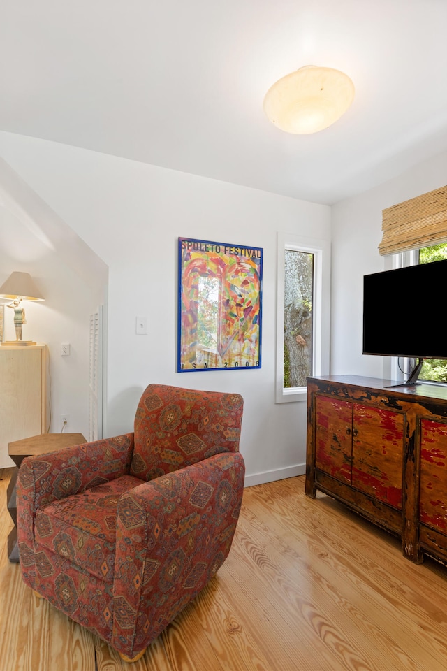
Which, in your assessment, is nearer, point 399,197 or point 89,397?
point 399,197

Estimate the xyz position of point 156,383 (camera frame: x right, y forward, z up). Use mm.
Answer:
(-480, 2486, -344)

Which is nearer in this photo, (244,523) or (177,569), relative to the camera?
(177,569)

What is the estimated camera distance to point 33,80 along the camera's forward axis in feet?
5.33

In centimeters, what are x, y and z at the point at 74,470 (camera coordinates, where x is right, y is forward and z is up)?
(-70, 162, -63)

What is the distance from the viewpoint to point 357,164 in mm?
2406

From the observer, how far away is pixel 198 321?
261 centimetres

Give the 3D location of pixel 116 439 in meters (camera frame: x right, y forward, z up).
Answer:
(-0.58, 1.89, -0.57)

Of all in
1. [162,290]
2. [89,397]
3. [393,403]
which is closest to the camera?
[393,403]

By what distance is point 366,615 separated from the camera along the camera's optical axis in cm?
150

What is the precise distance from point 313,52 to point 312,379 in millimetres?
1930

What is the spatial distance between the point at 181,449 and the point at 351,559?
1.12m

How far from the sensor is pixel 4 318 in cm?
307

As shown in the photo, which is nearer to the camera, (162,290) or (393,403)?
(393,403)

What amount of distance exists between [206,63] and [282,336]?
1.96 m

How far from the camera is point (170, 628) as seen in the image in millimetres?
1411

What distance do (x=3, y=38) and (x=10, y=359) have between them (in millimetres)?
2131

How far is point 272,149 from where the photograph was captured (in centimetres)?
220

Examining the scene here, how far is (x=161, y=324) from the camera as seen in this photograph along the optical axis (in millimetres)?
2486

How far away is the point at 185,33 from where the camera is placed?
137 centimetres

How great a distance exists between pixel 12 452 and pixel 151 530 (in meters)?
1.28

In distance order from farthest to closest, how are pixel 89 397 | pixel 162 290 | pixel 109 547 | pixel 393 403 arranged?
pixel 89 397 > pixel 162 290 > pixel 393 403 > pixel 109 547

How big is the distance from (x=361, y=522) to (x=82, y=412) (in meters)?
2.50
